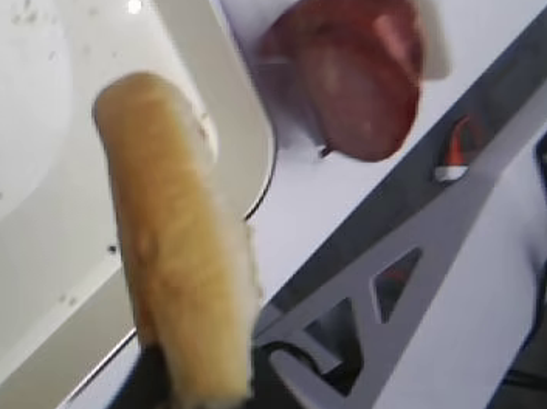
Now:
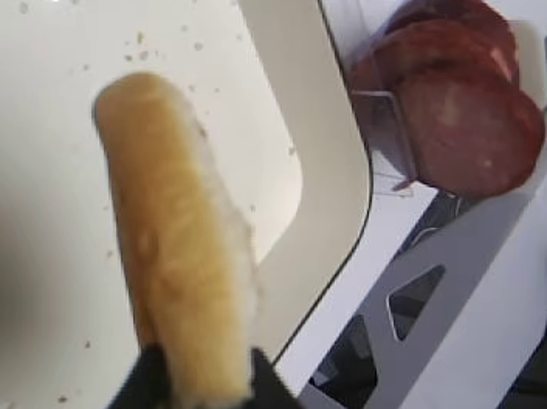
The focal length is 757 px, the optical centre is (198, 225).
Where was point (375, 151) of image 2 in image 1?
[282, 118]
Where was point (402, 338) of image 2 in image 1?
[384, 321]
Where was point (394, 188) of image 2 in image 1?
[319, 156]
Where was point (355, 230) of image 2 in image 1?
[258, 193]
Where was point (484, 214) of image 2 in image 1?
[456, 195]
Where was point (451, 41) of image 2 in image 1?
[335, 9]
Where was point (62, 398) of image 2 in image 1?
out of view
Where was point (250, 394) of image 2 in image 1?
on the gripper
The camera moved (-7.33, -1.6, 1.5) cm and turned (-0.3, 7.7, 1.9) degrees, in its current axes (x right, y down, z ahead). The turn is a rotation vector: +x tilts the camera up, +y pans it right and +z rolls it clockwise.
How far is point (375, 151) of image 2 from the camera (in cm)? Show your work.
In image 1: (282, 118)
Lens distortion: small
Corrected for the turn = (282, 118) rotated by (0.3, -7.7, -1.9) degrees = (176, 114)
Disparity in x = 176 - 375 = -199 px
Pixels from centre = 176 - 198 = -22 px
Depth = (focal length * move right - pixels from centre * move ahead) / disparity = (757 * (-7.33) - (-22) * 1.5) / (-199) = (-5548.81 - (-33)) / (-199) = -5515.81 / (-199) = 27.7 cm
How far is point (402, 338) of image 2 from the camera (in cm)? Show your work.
In image 1: (384, 321)
Lens distortion: small
Corrected for the turn = (384, 321) rotated by (0.3, -7.7, -1.9) degrees = (282, 310)
Disparity in x = 282 - 402 = -120 px
Pixels from centre = 282 - 198 = 84 px
Depth = (focal length * move right - pixels from centre * move ahead) / disparity = (757 * (-7.33) - 84 * 1.5) / (-120) = (-5548.81 - 126) / (-120) = -5674.81 / (-120) = 47.3 cm
